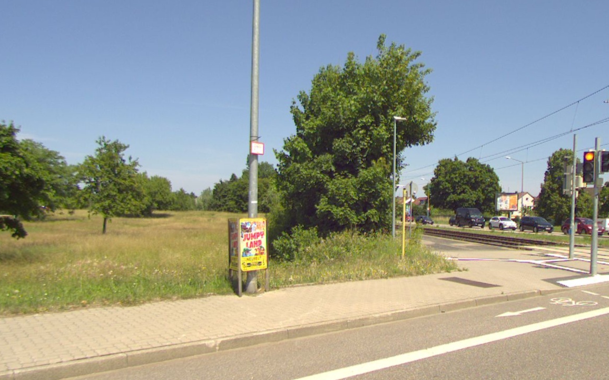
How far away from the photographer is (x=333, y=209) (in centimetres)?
2188

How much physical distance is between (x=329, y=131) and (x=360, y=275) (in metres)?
14.6

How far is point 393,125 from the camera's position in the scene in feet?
76.7

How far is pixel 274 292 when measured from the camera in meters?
8.89

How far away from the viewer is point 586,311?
8176mm

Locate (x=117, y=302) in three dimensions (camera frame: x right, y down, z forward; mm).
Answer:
(-2731, 1588, 7718)

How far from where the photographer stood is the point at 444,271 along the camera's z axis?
39.9 ft

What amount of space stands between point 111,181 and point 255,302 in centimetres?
3890

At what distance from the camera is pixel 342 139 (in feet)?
79.0

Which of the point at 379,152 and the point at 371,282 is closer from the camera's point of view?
the point at 371,282

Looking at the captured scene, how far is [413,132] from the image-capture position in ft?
84.9

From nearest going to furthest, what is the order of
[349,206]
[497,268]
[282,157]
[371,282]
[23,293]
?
[23,293]
[371,282]
[497,268]
[349,206]
[282,157]

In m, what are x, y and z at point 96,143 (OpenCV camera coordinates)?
(-17.49, -3.74, 45.37)

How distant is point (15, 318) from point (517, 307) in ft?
24.5

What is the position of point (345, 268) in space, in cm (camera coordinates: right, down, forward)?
(92, 167, 1152)

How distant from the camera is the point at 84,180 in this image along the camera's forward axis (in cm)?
4487

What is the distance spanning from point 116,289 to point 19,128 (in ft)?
59.0

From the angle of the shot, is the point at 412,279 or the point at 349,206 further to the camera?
the point at 349,206

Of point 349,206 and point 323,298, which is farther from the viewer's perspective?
point 349,206

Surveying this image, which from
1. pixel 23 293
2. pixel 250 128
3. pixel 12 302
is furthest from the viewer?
pixel 250 128

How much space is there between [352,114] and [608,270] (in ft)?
42.6

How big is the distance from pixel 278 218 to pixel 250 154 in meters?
24.1

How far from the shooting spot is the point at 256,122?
9.07 metres
